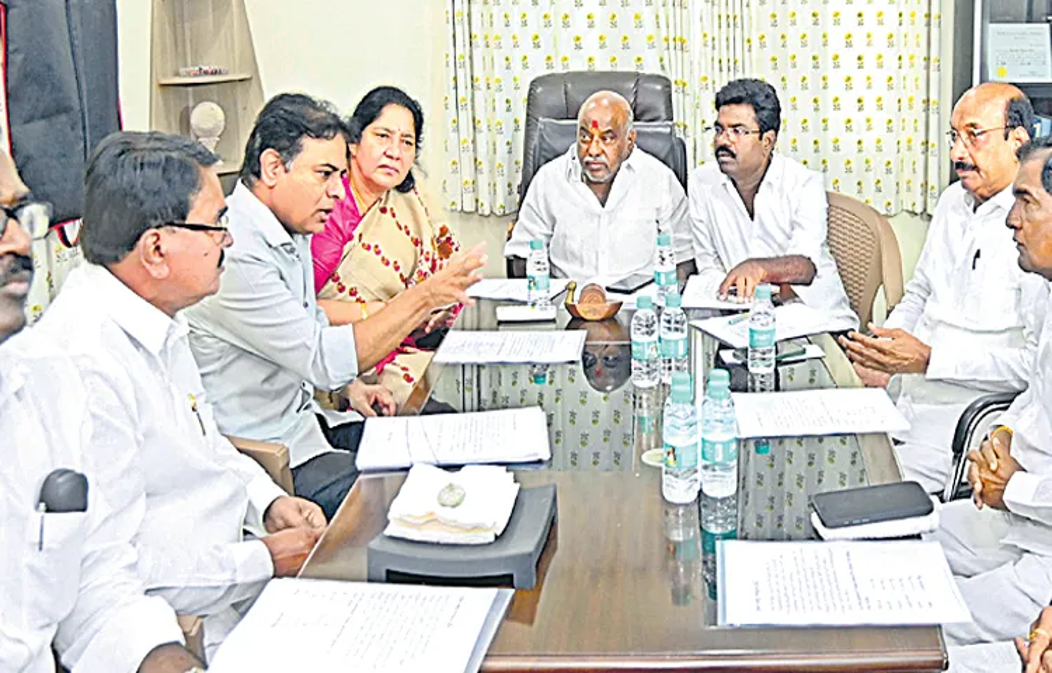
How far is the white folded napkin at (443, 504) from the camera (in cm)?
155.1
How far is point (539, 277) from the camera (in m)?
2.98
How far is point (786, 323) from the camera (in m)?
2.68
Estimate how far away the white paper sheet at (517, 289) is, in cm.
319.1
